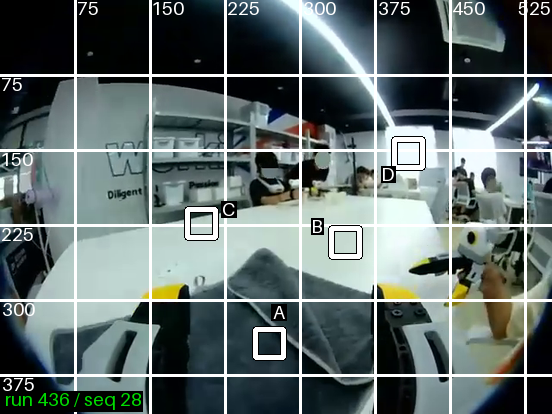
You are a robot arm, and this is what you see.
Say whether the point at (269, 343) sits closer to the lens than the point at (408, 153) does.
yep
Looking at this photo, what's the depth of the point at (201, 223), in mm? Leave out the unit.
895
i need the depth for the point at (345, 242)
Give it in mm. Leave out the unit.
573
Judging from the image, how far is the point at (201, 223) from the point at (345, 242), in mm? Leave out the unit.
704
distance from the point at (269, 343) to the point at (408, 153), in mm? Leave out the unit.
6046
